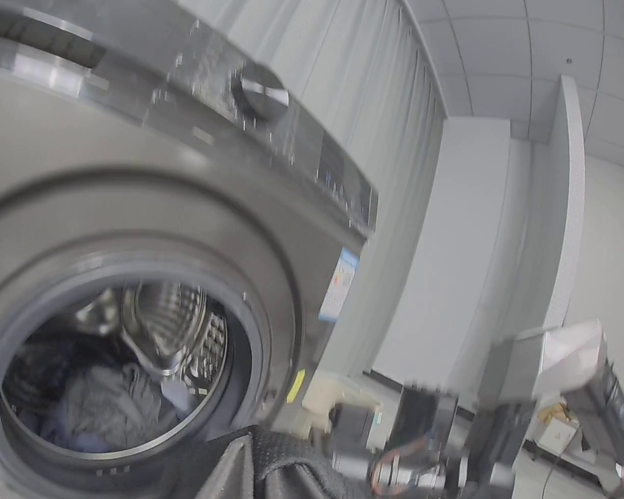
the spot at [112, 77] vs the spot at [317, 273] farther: spot at [317, 273]
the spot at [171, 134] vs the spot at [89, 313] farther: spot at [89, 313]
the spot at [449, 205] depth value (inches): 101.1
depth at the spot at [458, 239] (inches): 96.0
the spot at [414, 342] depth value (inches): 92.2
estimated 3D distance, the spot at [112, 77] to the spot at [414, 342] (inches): 104.0
